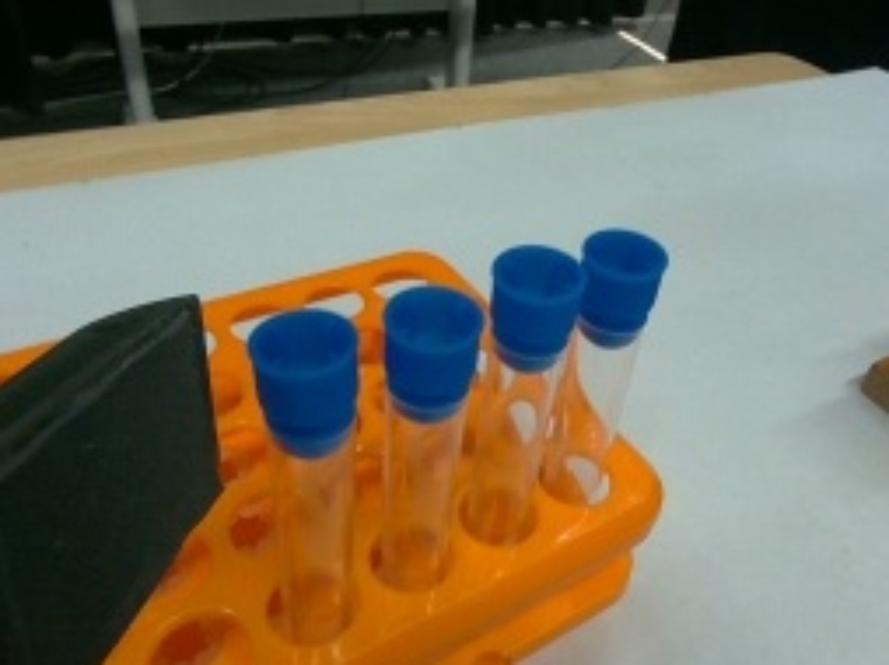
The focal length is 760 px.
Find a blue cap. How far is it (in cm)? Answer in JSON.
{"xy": [302, 341], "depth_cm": 11.6}
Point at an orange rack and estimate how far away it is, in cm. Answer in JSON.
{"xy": [204, 659], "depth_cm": 14.4}
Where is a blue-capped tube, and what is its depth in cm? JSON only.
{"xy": [628, 260], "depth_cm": 14.8}
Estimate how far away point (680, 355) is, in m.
0.305
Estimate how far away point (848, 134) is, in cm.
51.4
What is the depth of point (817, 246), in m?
0.389
